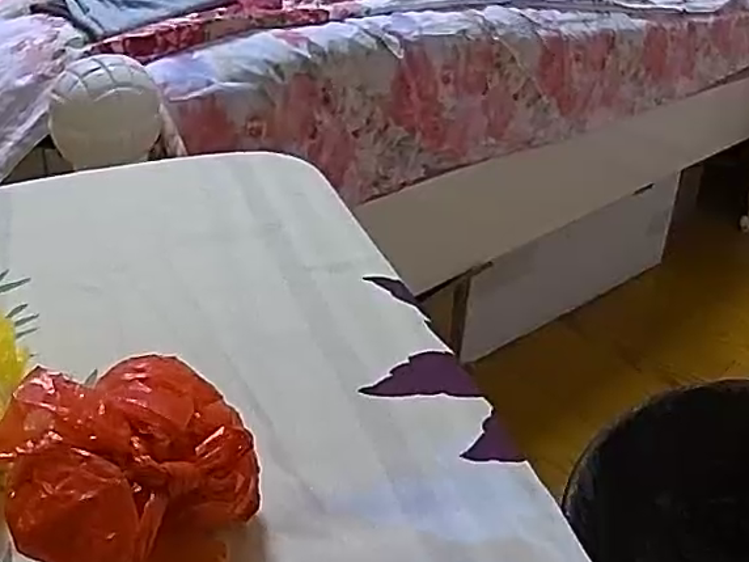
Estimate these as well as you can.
1. After spinning the image a half circle, would the orange plastic bag at (128, 455) lie left or right of centre?
Right
2. With the camera turning leftward, would whatever is at the centre of the current view leave the shot earlier or later than the orange plastic bag at (128, 455)?
Earlier
